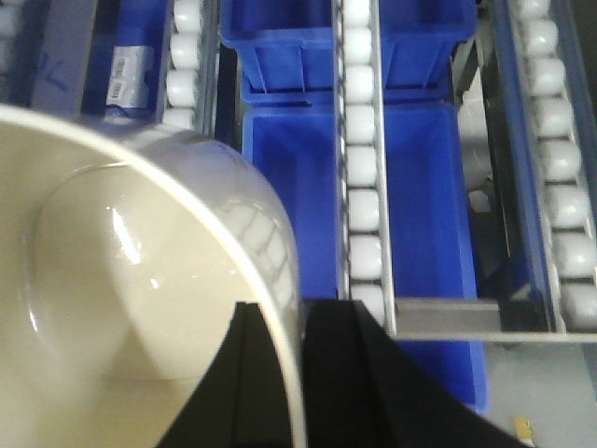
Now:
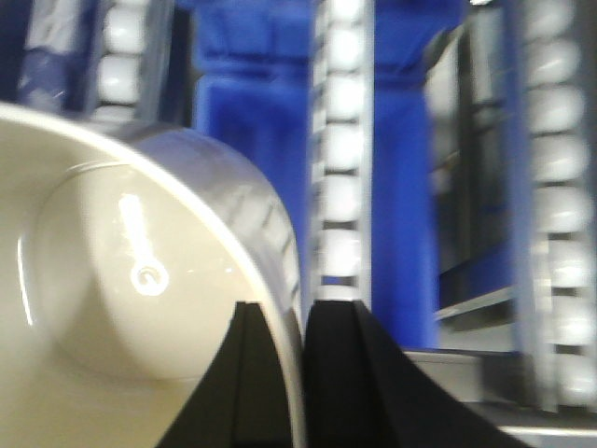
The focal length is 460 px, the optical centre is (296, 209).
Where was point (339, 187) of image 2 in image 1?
[356, 157]
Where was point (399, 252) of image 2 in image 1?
[439, 258]
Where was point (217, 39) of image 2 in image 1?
[257, 77]
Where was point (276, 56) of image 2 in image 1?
[309, 87]
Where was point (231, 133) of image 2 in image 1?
[275, 162]
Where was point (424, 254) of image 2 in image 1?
[462, 254]
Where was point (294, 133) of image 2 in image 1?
[332, 158]
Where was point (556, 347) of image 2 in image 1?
[564, 282]
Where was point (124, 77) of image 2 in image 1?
[181, 84]
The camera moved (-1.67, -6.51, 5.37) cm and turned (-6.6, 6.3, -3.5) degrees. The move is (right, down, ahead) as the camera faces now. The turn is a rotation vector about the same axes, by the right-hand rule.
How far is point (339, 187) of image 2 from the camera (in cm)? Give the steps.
In image 1: (356, 157)
Lens distortion: small
Corrected for the turn = (356, 157) rotated by (6.6, -6.3, 3.5) degrees = (310, 105)
Disparity in y = 105 - 187 = -82 px
Pixels from centre = 105 - 209 = -104 px
Depth = (focal length × move down - pixels from centre × move ahead) / disparity = (460 × (-6.51) - (-104) × 5.37) / (-82) = (-2994.6 - (-558.48)) / (-82) = -2436.12 / (-82) = 29.7 cm
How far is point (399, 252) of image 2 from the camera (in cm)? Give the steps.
In image 1: (439, 258)
Lens distortion: small
Corrected for the turn = (439, 258) rotated by (6.6, -6.3, 3.5) degrees = (383, 211)
Disparity in y = 211 - 252 = -41 px
Pixels from centre = 211 - 209 = 2 px
Depth = (focal length × move down - pixels from centre × move ahead) / disparity = (460 × (-6.51) - 2 × 5.37) / (-41) = (-2994.6 - 10.74) / (-41) = -3005.34 / (-41) = 73.3 cm
